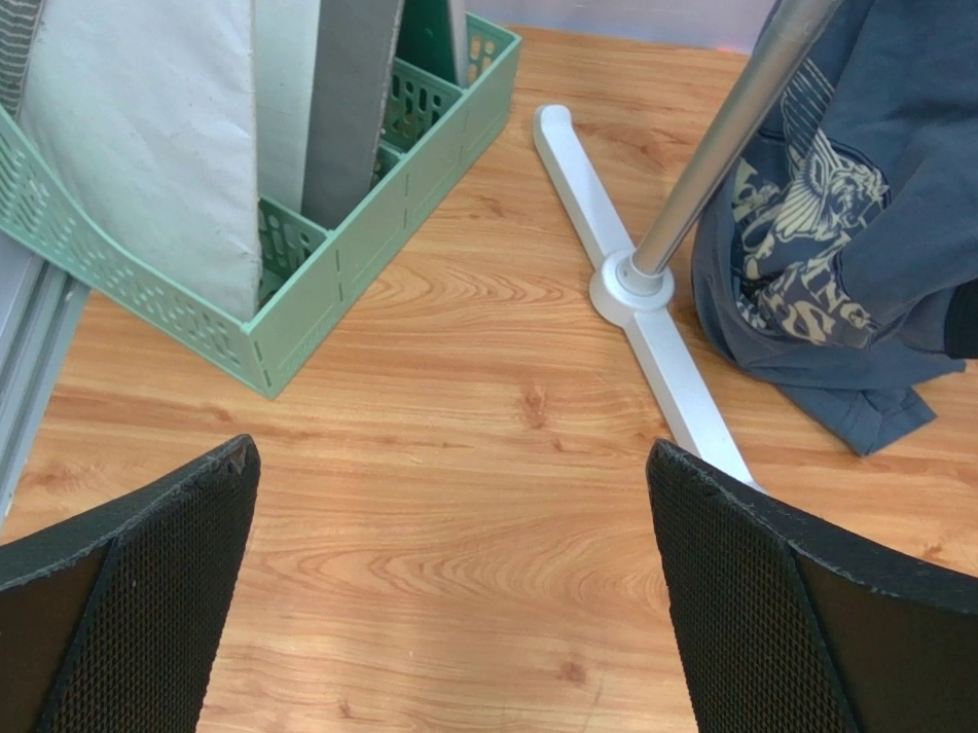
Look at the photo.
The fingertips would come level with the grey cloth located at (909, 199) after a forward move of 6.5 inches.
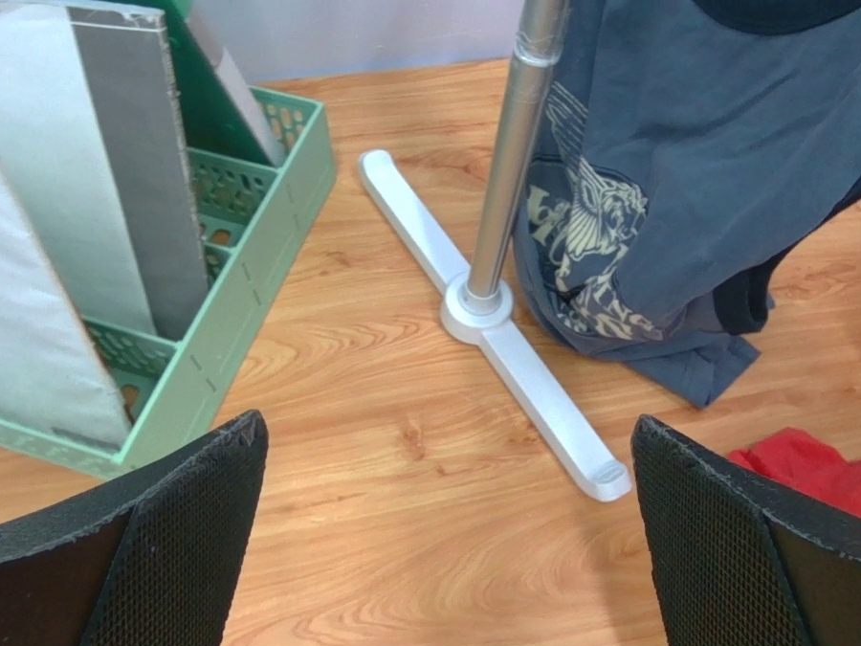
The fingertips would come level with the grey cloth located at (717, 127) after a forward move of 7.8 inches.
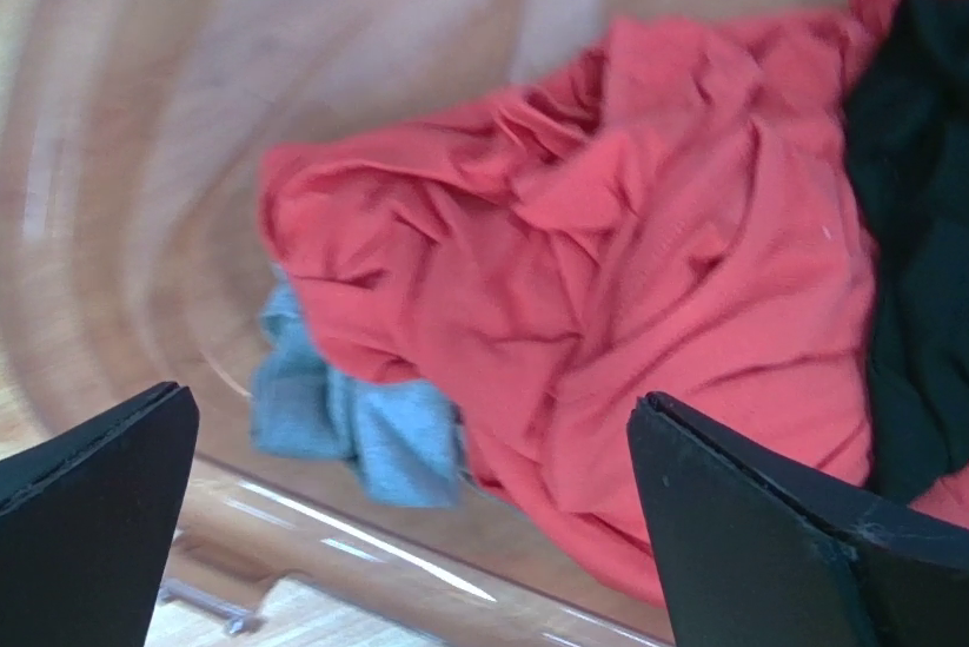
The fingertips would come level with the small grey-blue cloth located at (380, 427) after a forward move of 2.2 inches.
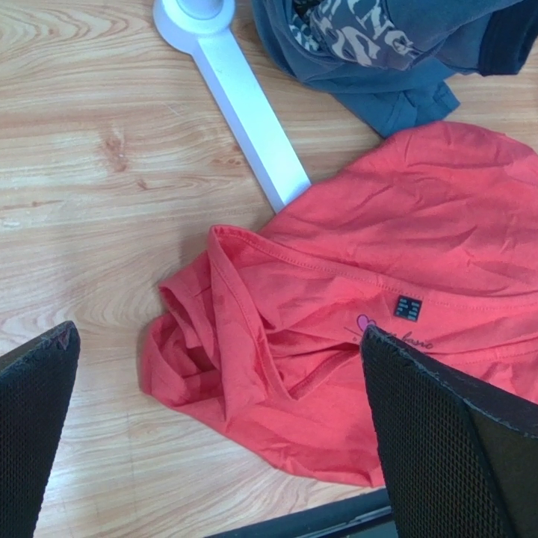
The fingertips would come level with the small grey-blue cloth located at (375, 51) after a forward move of 6.5 inches.
